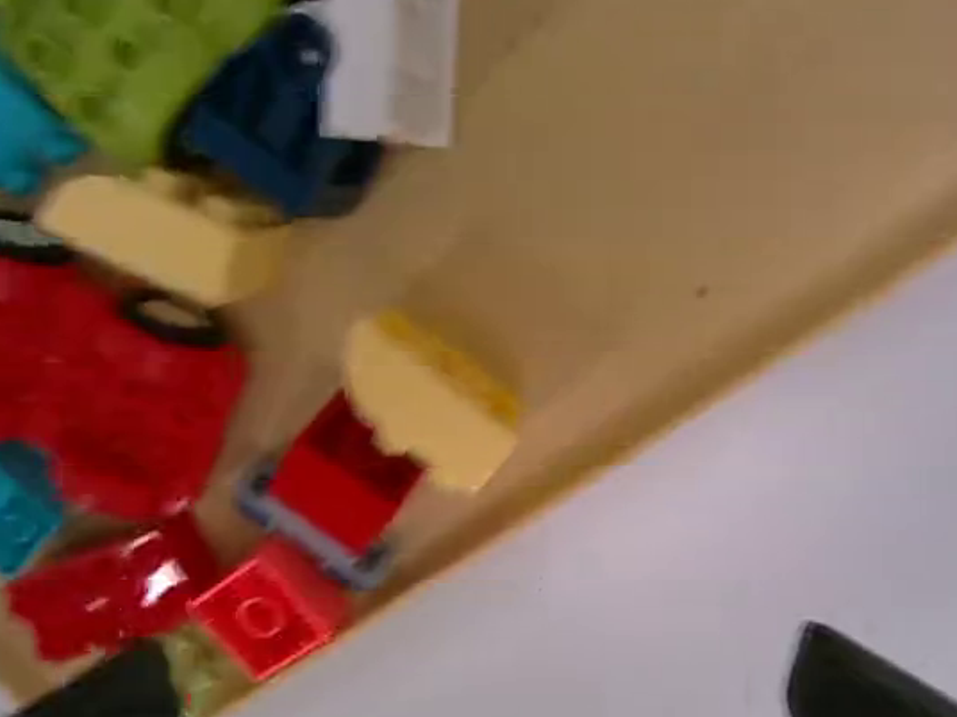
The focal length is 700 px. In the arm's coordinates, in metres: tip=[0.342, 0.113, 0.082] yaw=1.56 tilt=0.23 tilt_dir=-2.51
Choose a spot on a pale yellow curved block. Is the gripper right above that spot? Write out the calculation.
Pale yellow curved block: at (432, 403)
Going straight down, the gripper lands at: (533, 435)
Gap right in the picture ≈ -0.022 m
Gap up in the picture ≈ 0.017 m
Picture right, in the arm's axes = (cos(yaw), sin(yaw)) = (cos(1.56), sin(1.56)) = (0.011, 1.000)
Picture up, in the arm's axes = (-sin(yaw), cos(yaw)) = (-1.000, 0.011)
Move = gap right × picture right + gap up × picture up = -0.022 × (0.011, 1.000) + 0.017 × (-1.000, 0.011) = (-0.017, -0.022) m
Goal = tip + move = (0.342, 0.113) + (-0.017, -0.022) = (0.325, 0.091) m
Distance to move = √((-0.017)² + (-0.022)²) = 0.028 m
Lined up (within 0.02 m)? 0.028 ≥ 0.02, so no
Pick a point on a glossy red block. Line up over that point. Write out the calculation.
Glossy red block: at (274, 612)
Going straight down, the gripper lands at: (533, 435)
Gap right in the picture ≈ -0.074 m
Gap up in the picture ≈ -0.052 m
Picture right, in the arm's axes = (cos(yaw), sin(yaw)) = (cos(1.56), sin(1.56)) = (0.011, 1.000)
Picture up, in the arm's axes = (-sin(yaw), cos(yaw)) = (-1.000, 0.011)
Move = gap right × picture right + gap up × picture up = -0.074 × (0.011, 1.000) + (-0.052) × (-1.000, 0.011) = (0.051, -0.075) m
Goal = tip + move = (0.342, 0.113) + (0.051, -0.075) = (0.393, 0.038) m
Distance to move = √(0.051² + (-0.075)²) = 0.091 m
Lined up before moving (within 0.02 m)? 0.091 ≥ 0.02, so no
